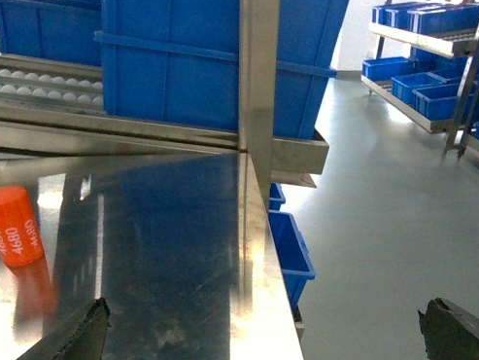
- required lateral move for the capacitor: left
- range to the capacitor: 0.424 m
